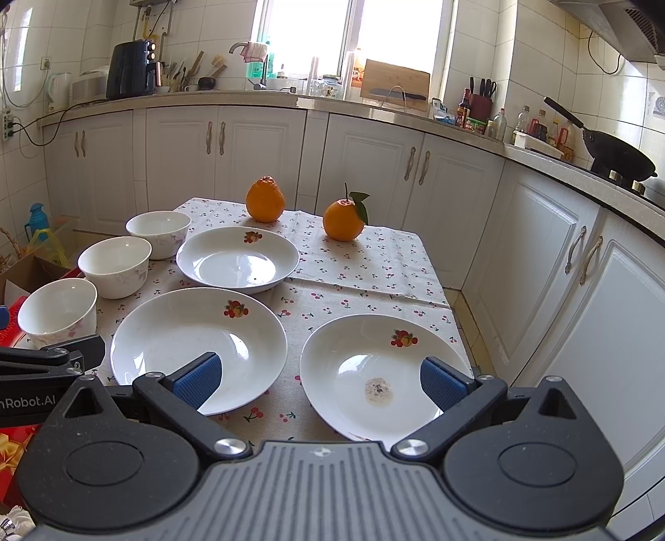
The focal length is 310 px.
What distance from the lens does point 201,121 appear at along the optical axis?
110.3cm

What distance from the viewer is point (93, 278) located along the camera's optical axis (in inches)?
12.00

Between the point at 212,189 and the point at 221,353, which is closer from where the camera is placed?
the point at 221,353

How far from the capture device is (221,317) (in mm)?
349

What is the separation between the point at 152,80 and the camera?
3.562ft

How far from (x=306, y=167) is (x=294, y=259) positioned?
859mm

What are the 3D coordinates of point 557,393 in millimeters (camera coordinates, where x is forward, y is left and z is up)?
(68, -70, -32)

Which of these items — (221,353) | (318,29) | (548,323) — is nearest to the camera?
(221,353)

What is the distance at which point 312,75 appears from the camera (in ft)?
4.315

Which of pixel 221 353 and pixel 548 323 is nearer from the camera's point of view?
pixel 221 353

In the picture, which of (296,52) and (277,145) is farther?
(296,52)

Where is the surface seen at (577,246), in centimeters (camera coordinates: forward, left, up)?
(62.1, -69.1, 10.6)

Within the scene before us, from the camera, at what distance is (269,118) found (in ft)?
3.577

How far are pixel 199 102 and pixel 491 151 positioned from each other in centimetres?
119.9

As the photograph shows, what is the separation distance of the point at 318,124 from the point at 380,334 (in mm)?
1008

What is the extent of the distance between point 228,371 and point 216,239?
0.869ft

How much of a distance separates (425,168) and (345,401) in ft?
3.558

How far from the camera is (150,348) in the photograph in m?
0.290

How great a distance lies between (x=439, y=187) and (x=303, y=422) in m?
1.166

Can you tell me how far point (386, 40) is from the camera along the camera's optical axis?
130.3 cm

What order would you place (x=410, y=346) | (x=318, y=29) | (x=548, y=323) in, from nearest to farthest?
1. (x=410, y=346)
2. (x=548, y=323)
3. (x=318, y=29)

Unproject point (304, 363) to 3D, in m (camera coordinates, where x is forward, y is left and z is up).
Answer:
(0.285, 0.016, -0.073)

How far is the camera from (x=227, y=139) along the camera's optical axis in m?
1.144
